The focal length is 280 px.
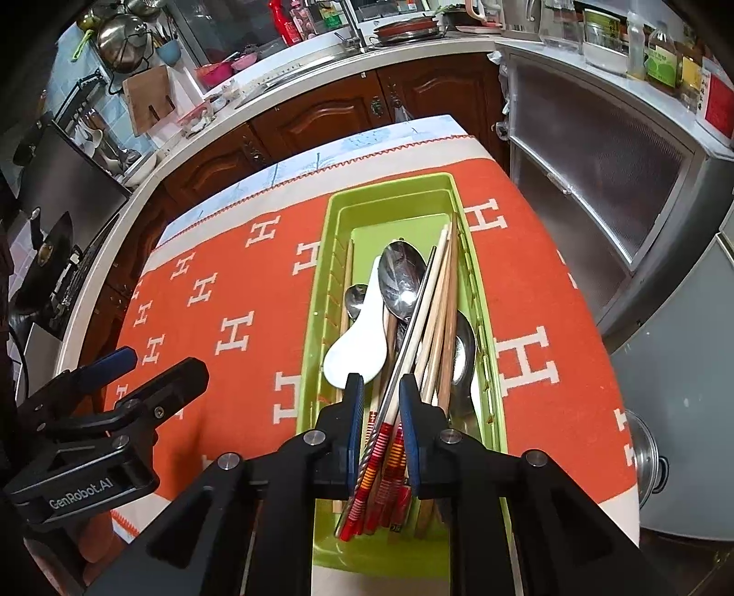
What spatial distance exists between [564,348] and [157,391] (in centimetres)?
24.7

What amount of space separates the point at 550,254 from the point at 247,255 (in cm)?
34.3

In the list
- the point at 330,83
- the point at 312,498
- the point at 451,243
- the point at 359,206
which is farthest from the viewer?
the point at 330,83

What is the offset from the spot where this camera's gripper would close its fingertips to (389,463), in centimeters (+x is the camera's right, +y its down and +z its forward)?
(0.5, 4.9, 1.6)

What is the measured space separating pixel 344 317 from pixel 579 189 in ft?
2.110

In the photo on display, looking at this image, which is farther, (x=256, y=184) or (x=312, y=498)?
(x=256, y=184)

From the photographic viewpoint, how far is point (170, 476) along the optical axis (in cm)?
20.4

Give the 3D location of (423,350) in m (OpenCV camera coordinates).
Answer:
(0.029, 0.023, 0.180)

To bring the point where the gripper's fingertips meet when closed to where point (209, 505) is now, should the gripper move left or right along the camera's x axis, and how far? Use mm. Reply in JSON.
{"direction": "left", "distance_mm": 47}

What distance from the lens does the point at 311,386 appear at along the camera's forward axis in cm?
17.3

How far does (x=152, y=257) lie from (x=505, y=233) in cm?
64.6

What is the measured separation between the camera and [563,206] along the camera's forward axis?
58.9cm

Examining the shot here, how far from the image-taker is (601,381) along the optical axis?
0.154m

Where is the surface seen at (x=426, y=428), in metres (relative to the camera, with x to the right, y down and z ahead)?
(0.015, 0.037, 0.084)

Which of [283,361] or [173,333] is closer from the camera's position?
[283,361]

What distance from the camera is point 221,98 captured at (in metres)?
0.788

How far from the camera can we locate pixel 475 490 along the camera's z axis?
2.22 inches

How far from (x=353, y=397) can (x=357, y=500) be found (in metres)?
0.094

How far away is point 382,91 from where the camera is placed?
1.923 ft

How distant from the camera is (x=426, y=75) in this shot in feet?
1.830

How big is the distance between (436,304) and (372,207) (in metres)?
0.133

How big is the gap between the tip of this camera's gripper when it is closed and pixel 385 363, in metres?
0.064

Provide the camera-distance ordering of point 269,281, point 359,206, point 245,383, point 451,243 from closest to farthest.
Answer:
point 451,243 < point 245,383 < point 359,206 < point 269,281

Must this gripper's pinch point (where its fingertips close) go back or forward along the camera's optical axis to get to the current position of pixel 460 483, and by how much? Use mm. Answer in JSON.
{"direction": "back", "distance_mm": 69}

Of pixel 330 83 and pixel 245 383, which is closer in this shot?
pixel 245 383

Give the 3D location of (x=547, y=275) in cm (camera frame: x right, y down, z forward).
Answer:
(14.3, -3.3, 20.7)

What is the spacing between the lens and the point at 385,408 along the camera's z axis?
0.163 metres
